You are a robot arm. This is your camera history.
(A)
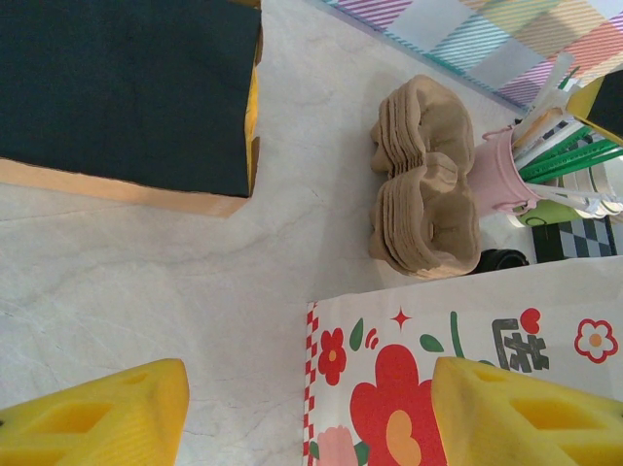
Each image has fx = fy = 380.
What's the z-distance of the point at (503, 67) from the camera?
The camera's distance to the point at (503, 67) comes out to 63.5 cm.

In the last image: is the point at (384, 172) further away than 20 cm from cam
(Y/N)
Y

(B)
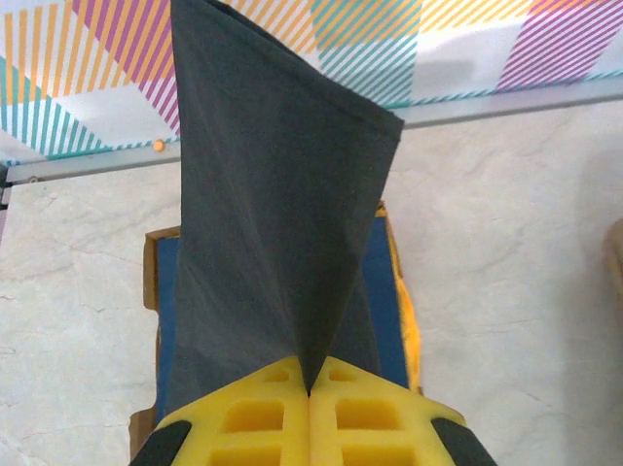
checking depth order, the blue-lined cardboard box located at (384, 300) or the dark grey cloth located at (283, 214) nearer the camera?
Comparing the blue-lined cardboard box located at (384, 300) with the dark grey cloth located at (283, 214), the nearer to the camera is the dark grey cloth.

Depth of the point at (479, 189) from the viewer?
In this image, the depth of the point at (479, 189) is roughly 35.4 cm.

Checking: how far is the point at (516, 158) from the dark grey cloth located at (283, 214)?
The distance of the point at (516, 158) from the dark grey cloth located at (283, 214) is about 35.7 cm.

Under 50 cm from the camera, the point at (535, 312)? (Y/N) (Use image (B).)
Y

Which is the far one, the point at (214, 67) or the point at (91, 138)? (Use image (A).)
Between the point at (214, 67) and the point at (91, 138), the one lying at greater depth is the point at (214, 67).

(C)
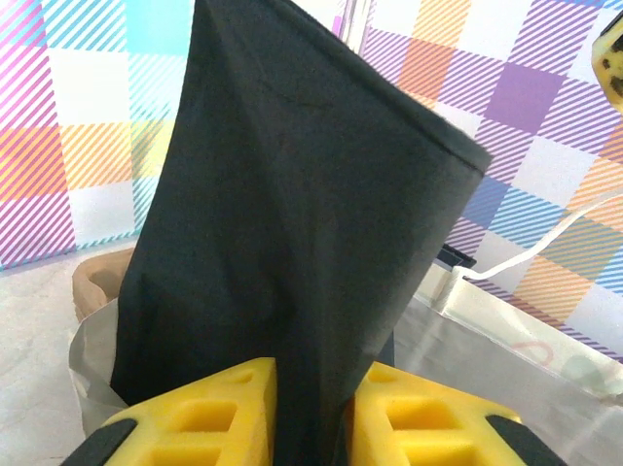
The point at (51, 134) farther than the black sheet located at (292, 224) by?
The depth of the point at (51, 134) exceeds that of the black sheet located at (292, 224) by 37.9 cm.

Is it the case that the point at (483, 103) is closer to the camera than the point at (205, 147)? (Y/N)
N

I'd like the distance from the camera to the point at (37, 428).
In camera coordinates, the point at (37, 428) has a depth of 32.2 cm.

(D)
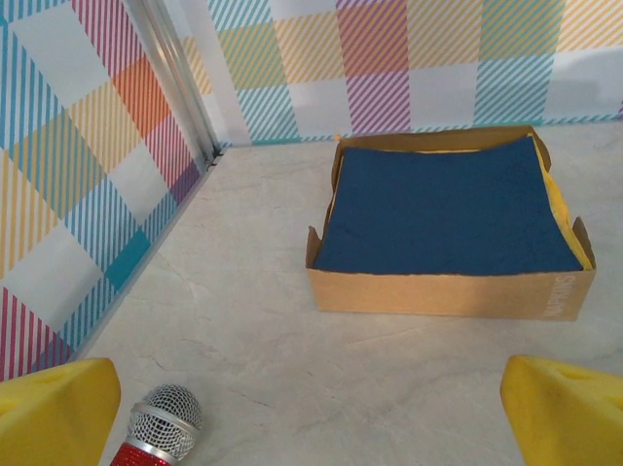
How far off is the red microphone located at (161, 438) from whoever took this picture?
Along the camera's viewing axis, the red microphone located at (161, 438) is 24.4 cm out.

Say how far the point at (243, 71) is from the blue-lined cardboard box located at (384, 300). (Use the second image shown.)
The point at (243, 71) and the blue-lined cardboard box located at (384, 300) sit about 25.7 cm from each other.

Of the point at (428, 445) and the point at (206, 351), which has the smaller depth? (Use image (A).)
Comparing the point at (428, 445) and the point at (206, 351), the smaller distance from the camera belongs to the point at (428, 445).

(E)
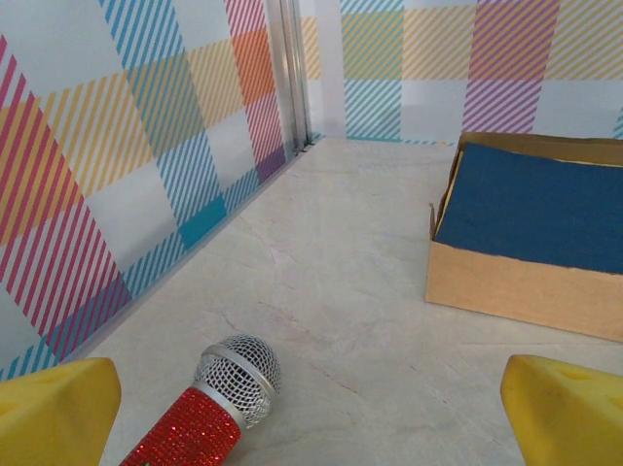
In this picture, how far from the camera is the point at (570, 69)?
The distance from the camera to the point at (570, 69) is 45.1 cm.

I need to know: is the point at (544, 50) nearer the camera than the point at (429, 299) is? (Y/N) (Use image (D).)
N

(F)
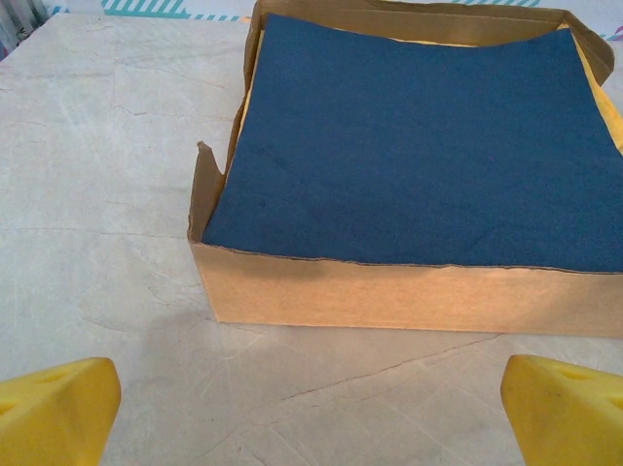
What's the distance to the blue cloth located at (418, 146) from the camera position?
Measured from the camera, the blue cloth located at (418, 146) is 19.7 cm away.

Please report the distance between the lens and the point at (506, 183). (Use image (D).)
Relative to the camera, the point at (506, 183) sits at a depth of 36.9 cm.

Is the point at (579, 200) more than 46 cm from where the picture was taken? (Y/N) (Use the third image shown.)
Y

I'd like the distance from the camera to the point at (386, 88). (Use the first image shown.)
The image puts the point at (386, 88) at a depth of 51.5 cm.

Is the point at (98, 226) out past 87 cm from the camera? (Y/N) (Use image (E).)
N

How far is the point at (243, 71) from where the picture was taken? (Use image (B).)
Looking through the camera, the point at (243, 71) is about 7.1 cm away.

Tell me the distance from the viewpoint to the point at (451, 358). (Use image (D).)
The camera's distance to the point at (451, 358) comes out to 28.8 cm.

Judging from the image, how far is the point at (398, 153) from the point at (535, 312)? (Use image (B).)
A straight line from the point at (398, 153) to the point at (535, 312) would be 18.6 cm long.

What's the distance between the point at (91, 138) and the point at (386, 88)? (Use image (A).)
A string stretched from the point at (91, 138) to the point at (386, 88) would measure 38.3 cm.

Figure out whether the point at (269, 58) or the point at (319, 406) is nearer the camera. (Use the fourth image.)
Of the point at (319, 406) and the point at (269, 58), the lower depth value goes to the point at (319, 406).

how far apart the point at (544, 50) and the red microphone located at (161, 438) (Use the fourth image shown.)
The actual distance between the point at (544, 50) and the red microphone located at (161, 438) is close to 57.4 cm.

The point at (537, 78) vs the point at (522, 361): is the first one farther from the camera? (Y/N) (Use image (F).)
Y

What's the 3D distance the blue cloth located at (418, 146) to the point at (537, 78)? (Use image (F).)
The straight-line distance between the blue cloth located at (418, 146) and the point at (537, 78) is 10.3 cm.

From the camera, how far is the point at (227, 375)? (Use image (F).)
The distance between the lens and the point at (227, 375) is 15.2 cm.

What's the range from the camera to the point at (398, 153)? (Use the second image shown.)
From the lens, the point at (398, 153) is about 37.8 cm away.

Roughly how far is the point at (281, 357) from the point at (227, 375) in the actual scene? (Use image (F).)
The direct distance between the point at (281, 357) and the point at (227, 375) works out to 2.3 cm.

